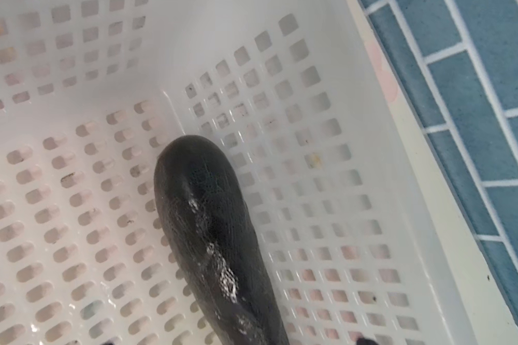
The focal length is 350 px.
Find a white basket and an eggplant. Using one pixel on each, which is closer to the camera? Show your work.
White basket: at (28, 0), depth ≈ 11.3 cm
Eggplant: at (201, 205), depth ≈ 16.2 cm
Compare the depths: 11.3 < 16.2
Closer: white basket
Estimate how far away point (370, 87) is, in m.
0.129
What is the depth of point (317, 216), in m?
0.162
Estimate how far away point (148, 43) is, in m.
0.167
